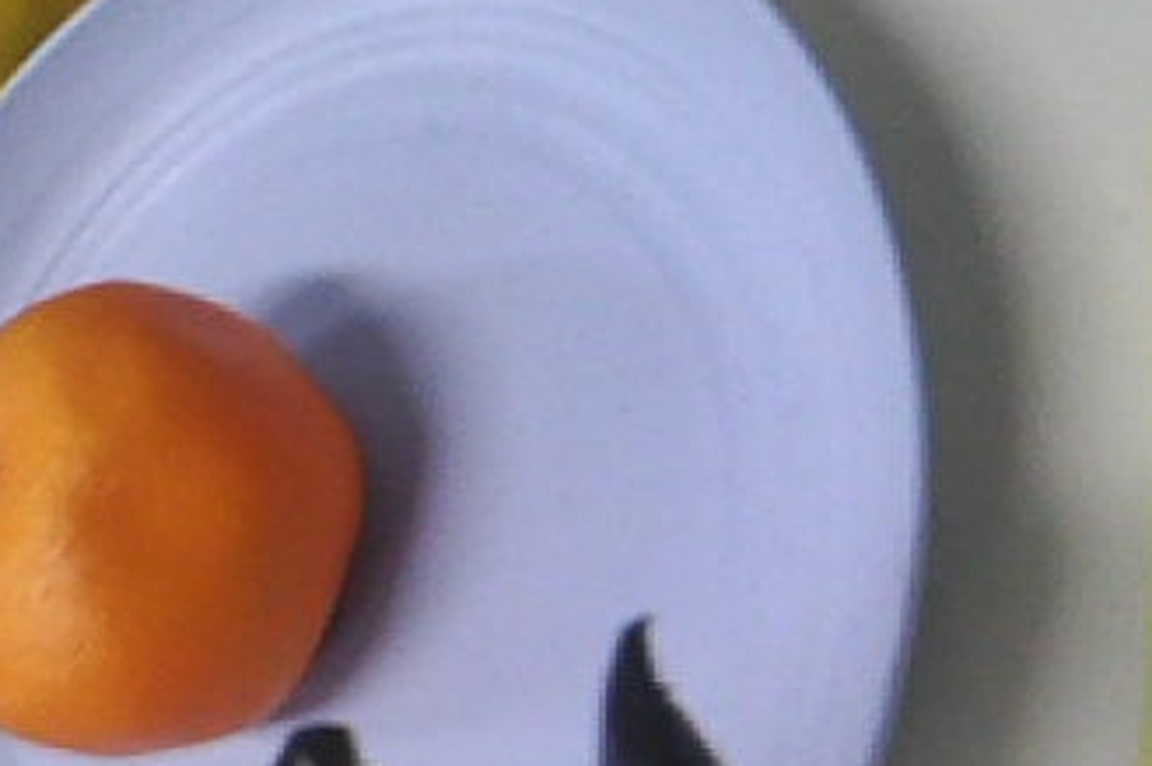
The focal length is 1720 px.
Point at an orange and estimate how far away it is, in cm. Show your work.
Position in the image: (127, 519)
Opposite edges: (52, 742), (200, 297)
Span in the image = √((200 - 52)² + (742 - 297)²) = 469 px
True span ≈ 6.7 cm
Distance = focal length × true span / span in the image = 1720 × 6.7 / 469 = 24.6 cm
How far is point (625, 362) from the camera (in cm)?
26.0
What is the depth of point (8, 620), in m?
0.235
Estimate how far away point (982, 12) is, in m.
0.240
